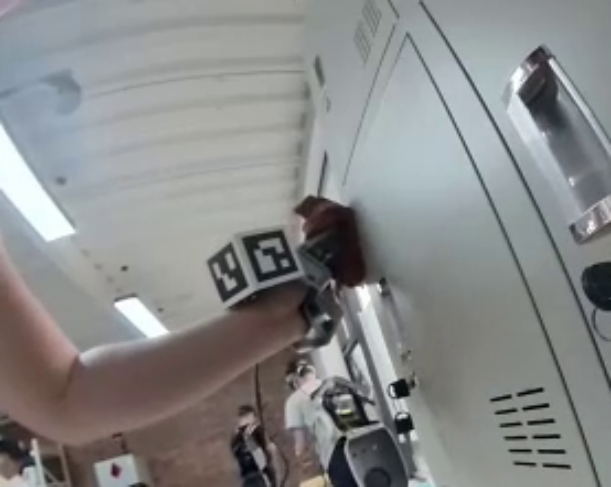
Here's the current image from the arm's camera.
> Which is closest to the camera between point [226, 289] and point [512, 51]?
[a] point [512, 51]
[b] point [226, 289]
a
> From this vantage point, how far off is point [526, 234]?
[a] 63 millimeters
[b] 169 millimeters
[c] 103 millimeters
b
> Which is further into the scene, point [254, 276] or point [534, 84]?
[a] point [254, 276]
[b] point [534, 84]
a
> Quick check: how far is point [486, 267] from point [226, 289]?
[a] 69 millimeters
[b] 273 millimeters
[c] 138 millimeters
b
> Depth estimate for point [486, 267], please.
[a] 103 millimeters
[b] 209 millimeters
b
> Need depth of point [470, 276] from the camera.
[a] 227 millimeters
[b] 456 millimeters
a
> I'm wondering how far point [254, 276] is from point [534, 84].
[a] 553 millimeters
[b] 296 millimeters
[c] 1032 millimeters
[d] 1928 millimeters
b
